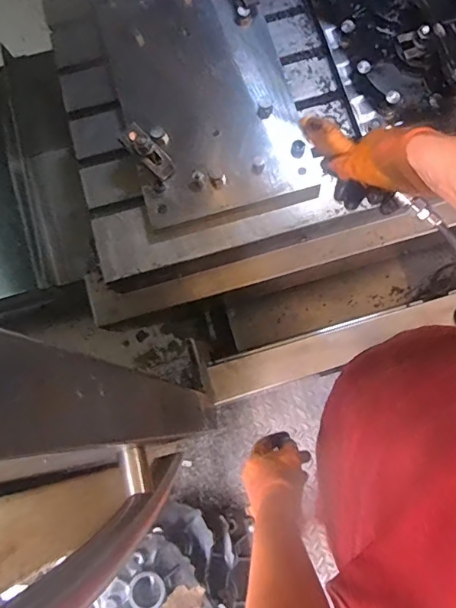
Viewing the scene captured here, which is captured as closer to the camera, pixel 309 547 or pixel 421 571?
pixel 421 571

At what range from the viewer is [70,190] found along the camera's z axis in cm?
102.5

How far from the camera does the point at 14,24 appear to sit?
154.3cm

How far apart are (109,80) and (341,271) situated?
65.2cm

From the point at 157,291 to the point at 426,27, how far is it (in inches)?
26.09

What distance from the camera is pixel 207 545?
1337 mm

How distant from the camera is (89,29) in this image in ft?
3.047

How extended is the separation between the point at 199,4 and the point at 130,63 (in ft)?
0.602

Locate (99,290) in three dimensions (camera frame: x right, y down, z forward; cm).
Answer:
(-24.0, -3.1, 97.2)

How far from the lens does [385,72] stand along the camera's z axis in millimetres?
801

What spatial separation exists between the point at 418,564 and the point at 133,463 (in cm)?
27.7

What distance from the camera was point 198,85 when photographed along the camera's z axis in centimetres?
88.9

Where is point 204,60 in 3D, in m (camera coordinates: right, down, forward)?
(-0.041, -0.460, 0.898)

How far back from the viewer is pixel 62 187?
1.020m

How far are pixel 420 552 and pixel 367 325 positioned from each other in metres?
0.704

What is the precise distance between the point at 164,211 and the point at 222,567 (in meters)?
0.981

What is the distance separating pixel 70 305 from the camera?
1227mm

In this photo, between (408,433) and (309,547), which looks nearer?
(408,433)

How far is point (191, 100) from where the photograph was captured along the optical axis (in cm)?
88.3

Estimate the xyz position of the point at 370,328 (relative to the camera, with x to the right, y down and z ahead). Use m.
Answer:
(0.285, 0.045, 0.953)

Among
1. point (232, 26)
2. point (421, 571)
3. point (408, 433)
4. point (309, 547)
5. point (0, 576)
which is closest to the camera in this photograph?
point (421, 571)

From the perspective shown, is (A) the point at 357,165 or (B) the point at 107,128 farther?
(B) the point at 107,128

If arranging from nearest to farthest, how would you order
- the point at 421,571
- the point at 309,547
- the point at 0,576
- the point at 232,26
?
the point at 421,571, the point at 0,576, the point at 309,547, the point at 232,26
